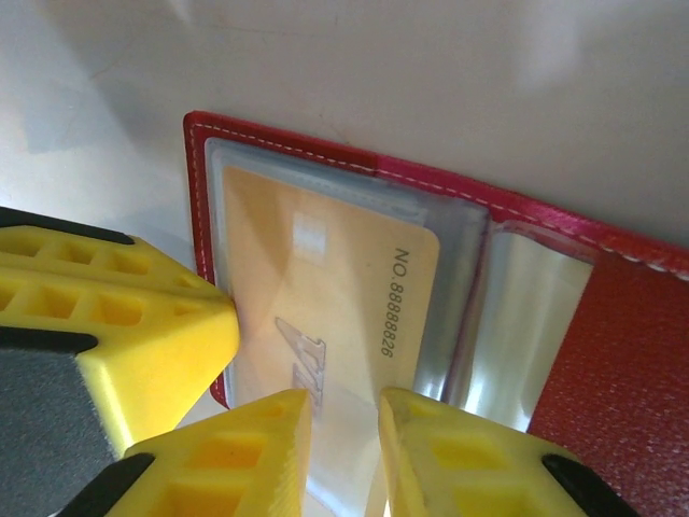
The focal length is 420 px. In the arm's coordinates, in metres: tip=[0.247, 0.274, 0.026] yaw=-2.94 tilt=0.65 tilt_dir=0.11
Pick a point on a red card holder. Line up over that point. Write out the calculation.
Red card holder: at (614, 404)
Where the gripper would land: (359, 399)
Error right in the picture ≈ 0.046 m
Error up in the picture ≈ 0.020 m
Picture right, in the arm's axes = (cos(yaw), sin(yaw)) = (cos(-2.94), sin(-2.94)) = (-0.980, -0.200)
Picture up, in the arm's axes = (-sin(yaw), cos(yaw)) = (0.200, -0.980)
Move = error right × picture right + error up × picture up = 0.046 × (-0.980, -0.200) + 0.020 × (0.200, -0.980) = (-0.041, -0.029) m
New position = tip + move = (0.247, 0.274) + (-0.041, -0.029) = (0.206, 0.245) m
Length of the move = √((-0.041)² + (-0.029)²) = 0.050 m
Lined up to begin with (within 0.02 m)? 0.050 ≥ 0.02, so no
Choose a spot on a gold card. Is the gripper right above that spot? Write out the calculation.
Gold card: at (331, 275)
Where the gripper would land: (359, 399)
Error right in the picture ≈ -0.008 m
Error up in the picture ≈ 0.029 m
Picture right, in the arm's axes = (cos(yaw), sin(yaw)) = (cos(-2.94), sin(-2.94)) = (-0.980, -0.200)
Picture up, in the arm's axes = (-sin(yaw), cos(yaw)) = (0.200, -0.980)
Move = error right × picture right + error up × picture up = -0.008 × (-0.980, -0.200) + 0.029 × (0.200, -0.980) = (0.014, -0.027) m
New position = tip + move = (0.247, 0.274) + (0.014, -0.027) = (0.261, 0.247) m
Length of the move = √(0.014² + (-0.027)²) = 0.030 m
Lined up (within 0.02 m)? 0.030 ≥ 0.02, so no
